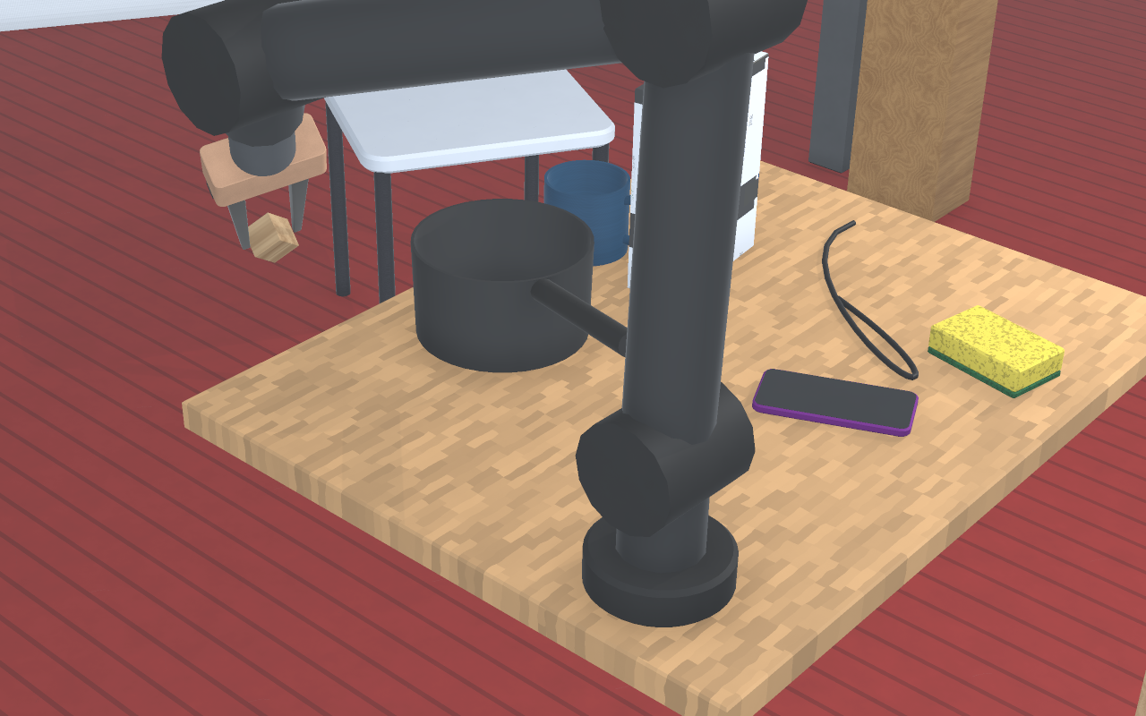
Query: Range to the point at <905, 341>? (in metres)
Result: 1.71
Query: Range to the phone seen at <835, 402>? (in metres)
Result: 1.60
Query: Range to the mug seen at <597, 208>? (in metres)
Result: 1.79
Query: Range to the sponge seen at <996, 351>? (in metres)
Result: 1.64
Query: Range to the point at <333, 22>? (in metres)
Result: 1.24
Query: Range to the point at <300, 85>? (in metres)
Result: 1.27
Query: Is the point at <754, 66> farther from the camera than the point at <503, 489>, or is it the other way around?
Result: point at <754, 66>
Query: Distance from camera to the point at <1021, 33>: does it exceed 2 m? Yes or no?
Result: Yes.
